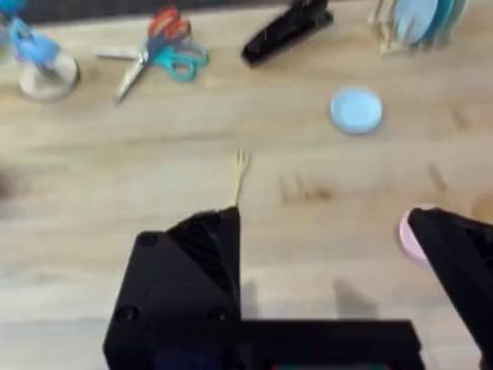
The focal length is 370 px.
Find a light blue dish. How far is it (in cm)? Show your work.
Location: (356, 107)
Opposite edges: (331, 110), (381, 110)
Span in pixels = 381 - 331 = 50 px
Real span: about 7.8 cm
Distance = focal length * real span / span in pixels = 370 * 7.8 / 50 = 57.7 cm
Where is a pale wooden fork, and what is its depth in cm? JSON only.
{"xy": [241, 157], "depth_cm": 57.7}
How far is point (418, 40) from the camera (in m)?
0.608
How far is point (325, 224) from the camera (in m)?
0.528
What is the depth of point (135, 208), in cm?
55.3
